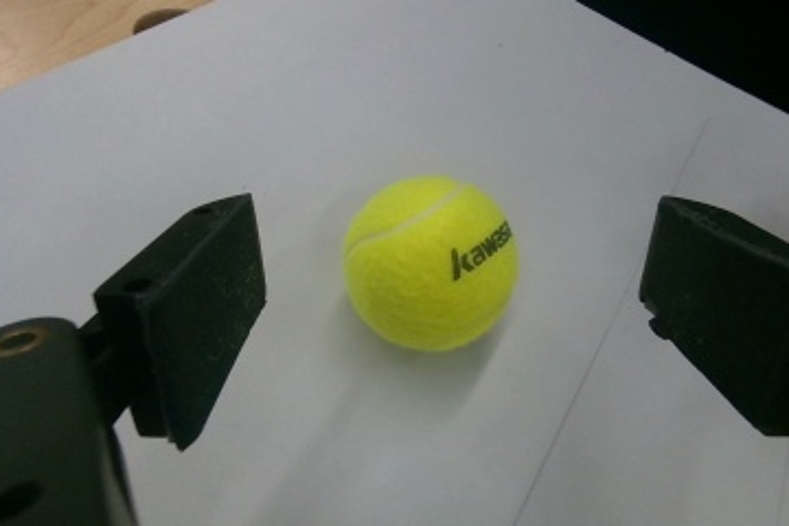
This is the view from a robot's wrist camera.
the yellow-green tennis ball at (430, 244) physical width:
6.1 cm
